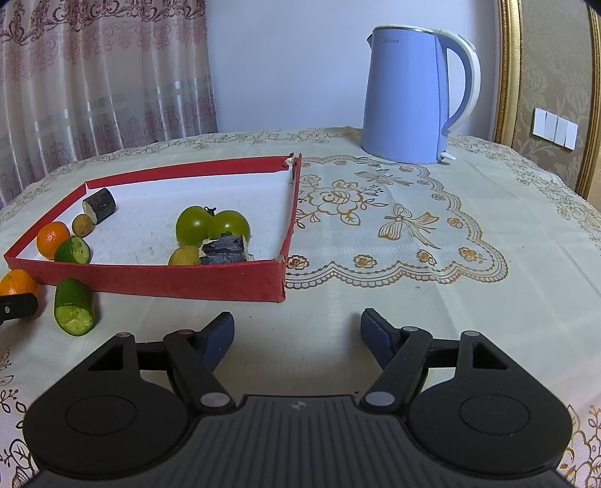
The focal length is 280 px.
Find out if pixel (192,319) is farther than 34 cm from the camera no
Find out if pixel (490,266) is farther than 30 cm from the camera no
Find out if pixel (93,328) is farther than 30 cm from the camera no
